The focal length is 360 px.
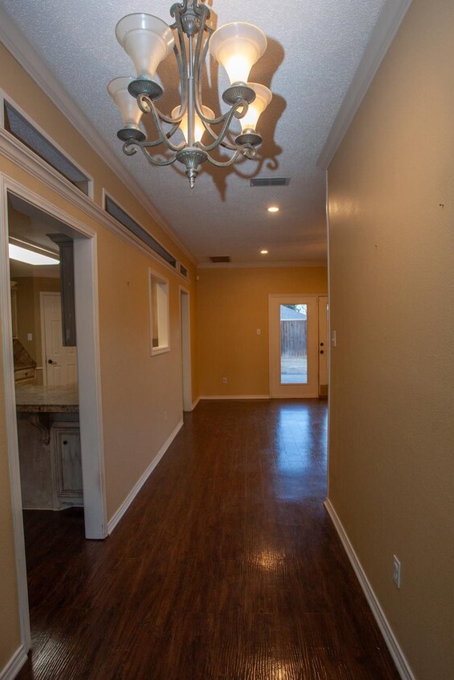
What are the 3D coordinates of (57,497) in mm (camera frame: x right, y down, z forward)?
(-1371, 1281, 2860)

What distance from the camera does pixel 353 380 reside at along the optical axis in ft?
6.89

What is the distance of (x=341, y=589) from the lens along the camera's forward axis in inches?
73.5

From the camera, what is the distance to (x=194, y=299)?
673 centimetres

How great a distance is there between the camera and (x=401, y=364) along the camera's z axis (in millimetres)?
1429

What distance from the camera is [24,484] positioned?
9.44 feet

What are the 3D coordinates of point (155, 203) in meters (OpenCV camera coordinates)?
(-0.70, -1.35, 3.62)

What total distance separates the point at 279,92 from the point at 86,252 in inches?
58.0

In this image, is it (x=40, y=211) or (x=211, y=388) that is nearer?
(x=40, y=211)

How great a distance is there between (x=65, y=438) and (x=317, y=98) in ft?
9.43

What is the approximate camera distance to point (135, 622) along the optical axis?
169cm

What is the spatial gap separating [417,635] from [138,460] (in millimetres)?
2456

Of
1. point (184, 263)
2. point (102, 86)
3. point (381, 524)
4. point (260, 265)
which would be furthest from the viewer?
point (260, 265)

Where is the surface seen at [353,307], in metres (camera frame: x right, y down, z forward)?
(0.74, -0.19, 2.09)

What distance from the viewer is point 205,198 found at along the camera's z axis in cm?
354

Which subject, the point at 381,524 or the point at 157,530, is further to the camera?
the point at 157,530

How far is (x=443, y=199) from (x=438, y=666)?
4.89 ft

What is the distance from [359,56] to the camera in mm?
1760

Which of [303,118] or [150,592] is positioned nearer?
[150,592]

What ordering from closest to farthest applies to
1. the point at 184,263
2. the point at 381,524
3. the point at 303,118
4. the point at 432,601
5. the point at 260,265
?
1. the point at 432,601
2. the point at 381,524
3. the point at 303,118
4. the point at 184,263
5. the point at 260,265

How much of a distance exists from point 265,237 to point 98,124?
10.4 ft

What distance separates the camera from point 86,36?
163 centimetres

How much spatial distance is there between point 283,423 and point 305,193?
10.4 ft
